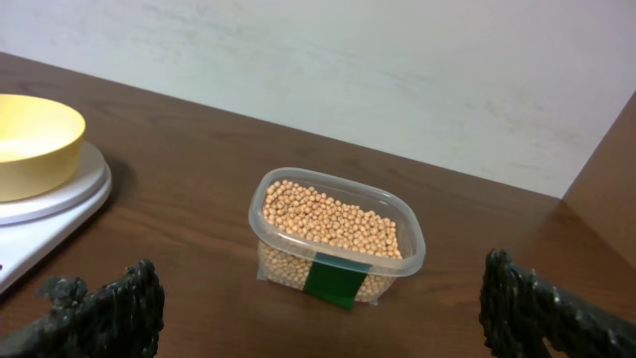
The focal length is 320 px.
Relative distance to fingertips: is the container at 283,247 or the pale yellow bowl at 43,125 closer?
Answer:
the container
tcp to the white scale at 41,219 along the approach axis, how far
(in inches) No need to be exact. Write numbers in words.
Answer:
six inches
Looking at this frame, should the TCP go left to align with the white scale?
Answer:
yes
